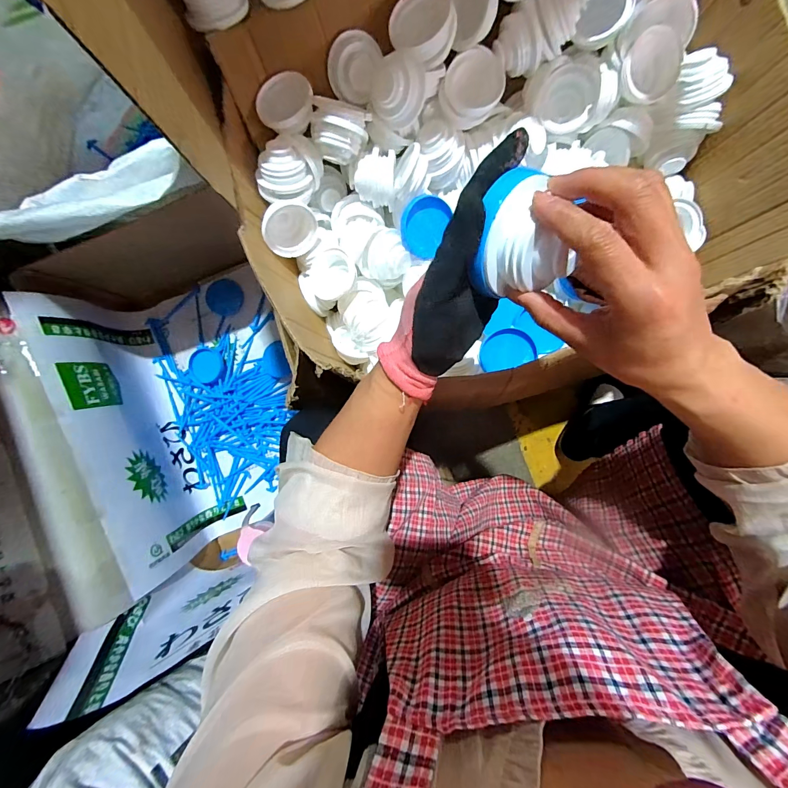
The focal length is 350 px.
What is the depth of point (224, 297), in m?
0.79
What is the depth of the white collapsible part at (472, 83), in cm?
45.0
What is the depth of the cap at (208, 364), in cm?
78.8
